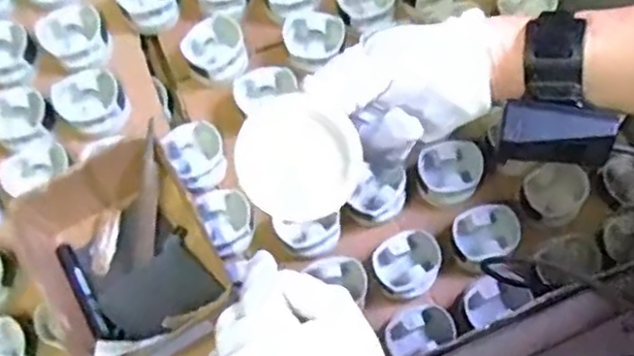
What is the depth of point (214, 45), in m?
0.836
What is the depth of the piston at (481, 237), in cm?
79.8
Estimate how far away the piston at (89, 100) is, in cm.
82.8
